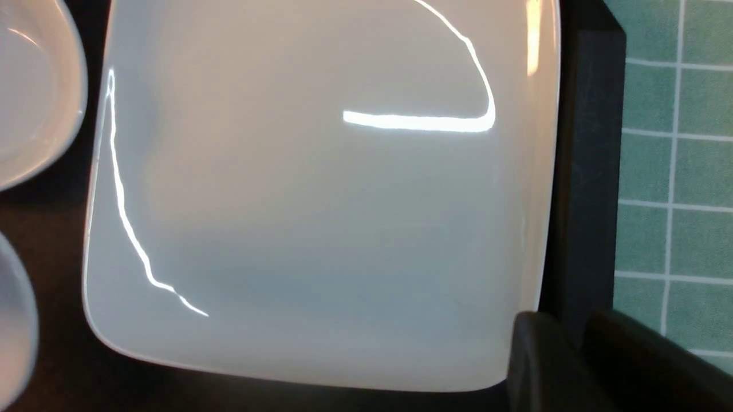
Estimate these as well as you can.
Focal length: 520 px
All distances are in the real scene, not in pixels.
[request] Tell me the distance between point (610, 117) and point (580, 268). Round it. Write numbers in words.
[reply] eight centimetres
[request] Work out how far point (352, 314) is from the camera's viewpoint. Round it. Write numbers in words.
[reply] twenty-eight centimetres
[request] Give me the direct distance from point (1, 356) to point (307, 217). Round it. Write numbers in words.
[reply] seventeen centimetres
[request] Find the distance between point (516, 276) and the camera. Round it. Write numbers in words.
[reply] twenty-eight centimetres
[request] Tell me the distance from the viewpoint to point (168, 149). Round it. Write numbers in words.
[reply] twenty-eight centimetres
